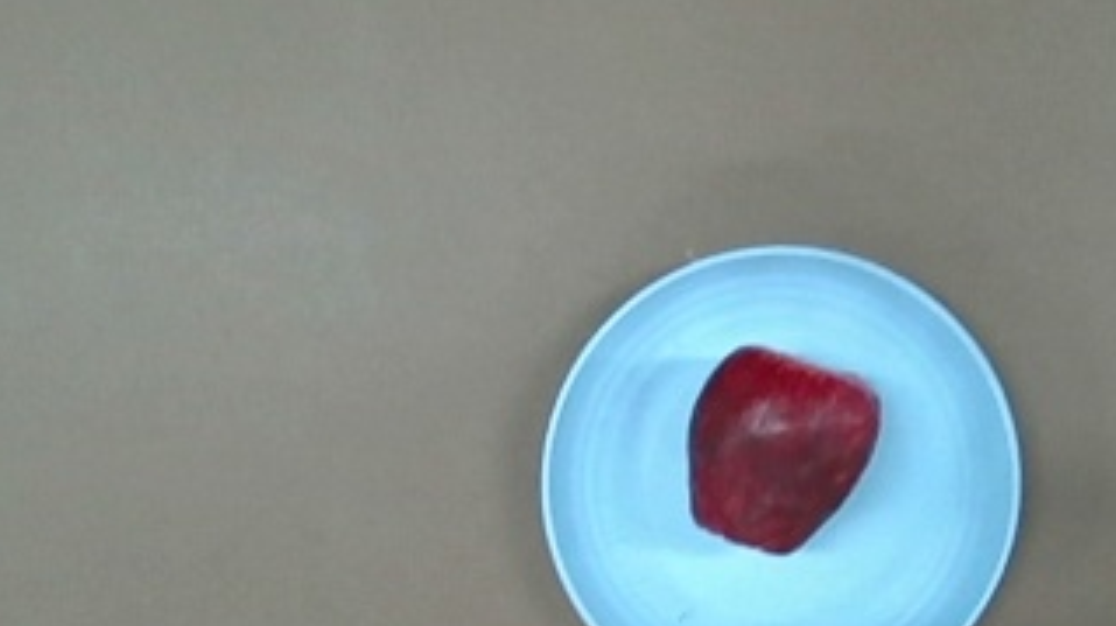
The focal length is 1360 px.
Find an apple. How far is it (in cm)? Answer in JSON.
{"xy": [781, 445], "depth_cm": 51.7}
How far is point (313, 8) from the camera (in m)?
0.574
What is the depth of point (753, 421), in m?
0.516
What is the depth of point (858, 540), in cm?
58.2
